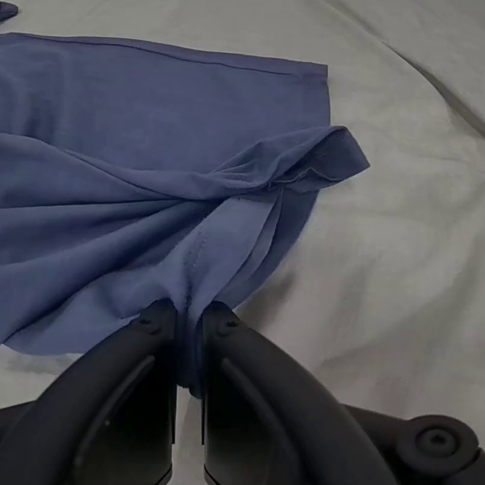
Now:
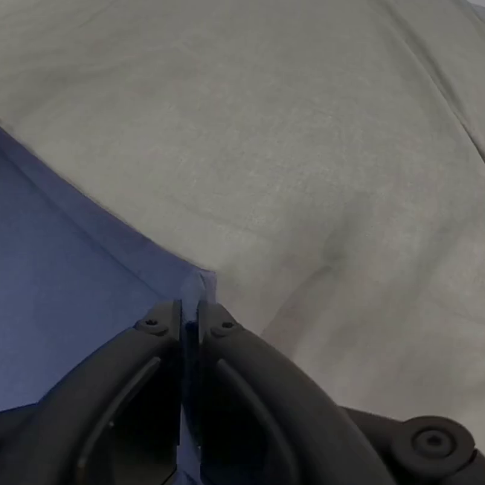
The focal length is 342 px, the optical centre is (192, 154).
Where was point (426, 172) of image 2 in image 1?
[358, 76]
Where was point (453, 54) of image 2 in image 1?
[369, 4]
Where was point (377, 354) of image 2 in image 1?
[356, 189]
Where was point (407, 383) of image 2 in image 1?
[392, 207]
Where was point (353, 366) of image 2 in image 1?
[339, 200]
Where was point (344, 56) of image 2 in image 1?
[275, 20]
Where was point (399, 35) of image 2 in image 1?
out of view
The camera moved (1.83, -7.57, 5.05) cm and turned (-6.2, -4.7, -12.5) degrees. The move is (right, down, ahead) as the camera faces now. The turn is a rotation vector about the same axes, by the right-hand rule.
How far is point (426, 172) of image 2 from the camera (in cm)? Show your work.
Same point in image 1: (358, 76)
Lens distortion: too large to triangulate
Depth ≈ 21.0 cm
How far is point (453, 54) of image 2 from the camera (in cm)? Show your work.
Same point in image 1: (369, 4)
Lens distortion: too large to triangulate
Depth ≈ 33.4 cm
